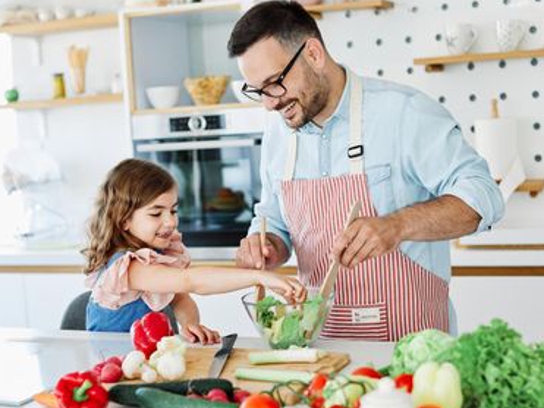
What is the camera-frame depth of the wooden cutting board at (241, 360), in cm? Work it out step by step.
Edge pixels: (185, 358), (349, 364)
True span across the view ≈ 33.9 cm
Apparent span = √((349 - 185)² + (364 - 358)²) = 164 px
Focal length ≈ 980 px
Depth = focal length × true span / apparent span = 980 × 33.9 / 164 = 202.6 cm
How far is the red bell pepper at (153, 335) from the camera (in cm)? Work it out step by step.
Edge pixels: (134, 347), (167, 315)
True span across the view ≈ 10.0 cm
Apparent span = √((167 - 134)² + (347 - 315)²) = 46 px
Depth = focal length × true span / apparent span = 980 × 10.0 / 46 = 213.0 cm
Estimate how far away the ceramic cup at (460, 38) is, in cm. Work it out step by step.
Edge pixels: (443, 38), (476, 38)
True span across the view ≈ 13.1 cm
Apparent span = 476 - 443 = 33 px
Depth = focal length × true span / apparent span = 980 × 13.1 / 33 = 389.0 cm
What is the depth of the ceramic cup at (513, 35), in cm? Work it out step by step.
Edge pixels: (511, 19), (511, 51)
True span across the view ≈ 12.6 cm
Apparent span = 51 - 19 = 32 px
Depth = focal length × true span / apparent span = 980 × 12.6 / 32 = 385.9 cm
